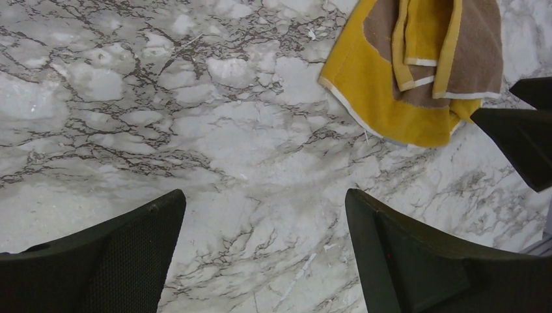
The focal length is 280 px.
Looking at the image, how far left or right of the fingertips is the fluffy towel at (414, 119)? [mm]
164 millimetres to the right
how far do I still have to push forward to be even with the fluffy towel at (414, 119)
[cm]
roughly 15.7 centimetres
